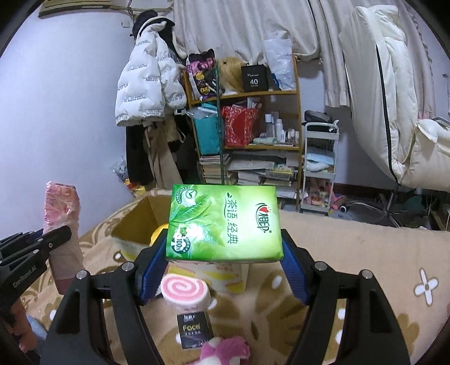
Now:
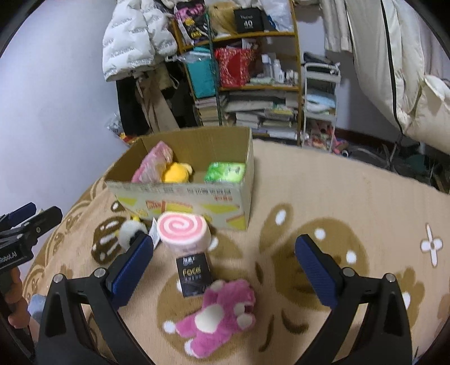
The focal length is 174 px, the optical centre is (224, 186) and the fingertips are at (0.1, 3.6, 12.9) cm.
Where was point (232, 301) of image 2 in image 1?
[229, 354]
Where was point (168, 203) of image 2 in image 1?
[171, 266]
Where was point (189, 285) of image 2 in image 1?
[189, 339]
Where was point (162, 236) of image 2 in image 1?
[165, 295]
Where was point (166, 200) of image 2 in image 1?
[170, 263]
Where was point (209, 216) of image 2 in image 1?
[210, 281]
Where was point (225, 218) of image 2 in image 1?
[224, 283]
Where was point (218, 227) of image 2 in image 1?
[217, 290]
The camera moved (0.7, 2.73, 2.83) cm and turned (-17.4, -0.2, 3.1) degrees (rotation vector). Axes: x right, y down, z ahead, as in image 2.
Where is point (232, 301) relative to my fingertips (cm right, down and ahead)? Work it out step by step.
Match in image 1: (229, 354)
Lens distortion: too large to triangulate
Depth by eye ≈ 16.8 cm
Right of the camera ≈ 1.0 cm
Down from the camera ≈ 13.2 cm
From the fingertips = (right, down, depth) − fingertips = (1.0, 13.2, 16.8) − (0.1, 3.6, 12.9) = (0.9, 9.6, 3.9) cm
Between the fingers? no
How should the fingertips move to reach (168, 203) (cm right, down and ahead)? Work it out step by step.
Match in image 1: (171, 266)
Lens distortion: too large to triangulate
Depth by eye ≈ 25.4 cm
Right of the camera ≈ -8.6 cm
Down from the camera ≈ 2.6 cm
From the fingertips = (right, down, depth) − fingertips = (-8.6, 2.6, 25.4) − (0.1, 3.6, 12.9) = (-8.7, -1.0, 12.5) cm
Between the fingers? no
